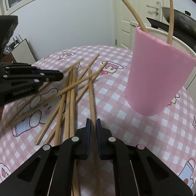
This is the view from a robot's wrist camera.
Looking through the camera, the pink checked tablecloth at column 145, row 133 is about 11.4 cm away.
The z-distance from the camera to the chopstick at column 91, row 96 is 15.1 cm.
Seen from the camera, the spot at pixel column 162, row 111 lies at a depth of 12.9 cm.
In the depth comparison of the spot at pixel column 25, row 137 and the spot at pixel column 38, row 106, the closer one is the spot at pixel column 25, row 137.
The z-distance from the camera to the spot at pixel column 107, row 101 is 14.9 cm.
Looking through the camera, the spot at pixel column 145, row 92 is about 10.0 cm away.
